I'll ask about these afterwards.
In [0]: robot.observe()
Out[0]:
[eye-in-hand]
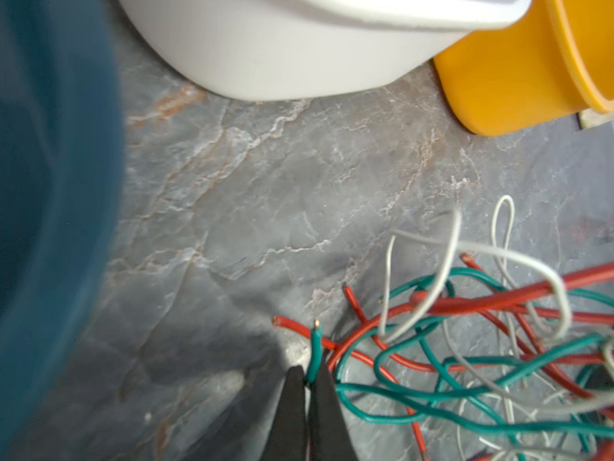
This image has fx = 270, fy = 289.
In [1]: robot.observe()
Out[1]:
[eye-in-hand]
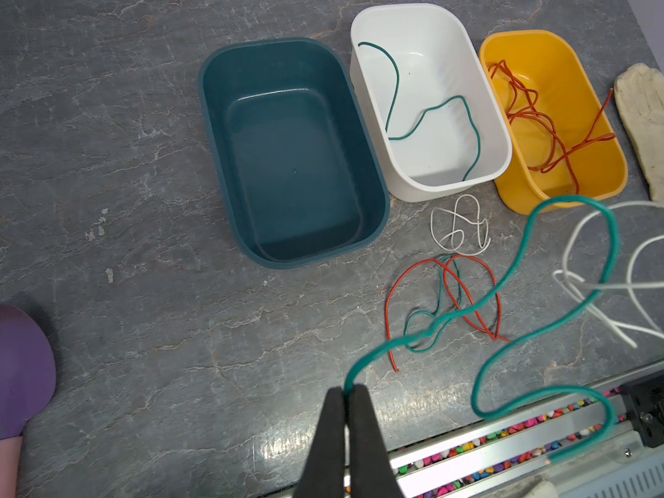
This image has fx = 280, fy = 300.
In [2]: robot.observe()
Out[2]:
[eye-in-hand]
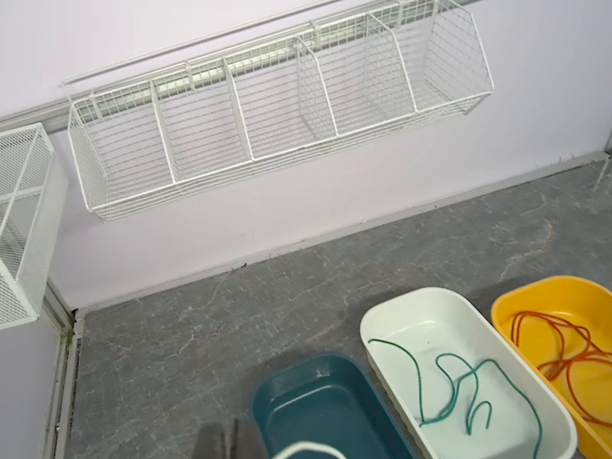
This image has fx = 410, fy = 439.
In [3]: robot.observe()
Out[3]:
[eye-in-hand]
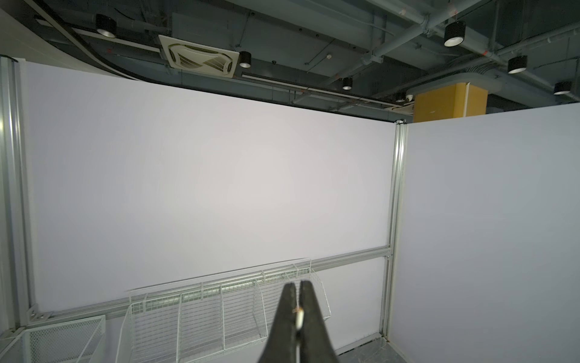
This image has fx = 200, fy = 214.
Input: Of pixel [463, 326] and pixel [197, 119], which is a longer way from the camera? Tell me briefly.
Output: Farther: pixel [463, 326]
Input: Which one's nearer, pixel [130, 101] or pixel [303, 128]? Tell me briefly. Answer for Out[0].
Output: Should be pixel [130, 101].
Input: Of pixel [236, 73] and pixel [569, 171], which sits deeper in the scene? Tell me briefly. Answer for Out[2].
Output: The farther one is pixel [569, 171].
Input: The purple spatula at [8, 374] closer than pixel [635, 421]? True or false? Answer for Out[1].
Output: True
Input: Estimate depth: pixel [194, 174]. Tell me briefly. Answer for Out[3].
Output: 60.6 cm.
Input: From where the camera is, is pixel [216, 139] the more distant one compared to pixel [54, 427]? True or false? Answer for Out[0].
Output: True
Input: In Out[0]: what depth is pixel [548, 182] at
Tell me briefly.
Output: Approximately 26.2 cm.
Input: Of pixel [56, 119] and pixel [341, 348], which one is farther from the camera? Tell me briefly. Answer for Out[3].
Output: My answer is pixel [341, 348].
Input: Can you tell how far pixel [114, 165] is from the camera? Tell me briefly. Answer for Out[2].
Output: The depth is 63.7 cm.
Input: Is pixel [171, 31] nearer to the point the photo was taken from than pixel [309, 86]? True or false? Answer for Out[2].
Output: True
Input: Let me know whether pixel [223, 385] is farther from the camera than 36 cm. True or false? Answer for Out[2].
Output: True
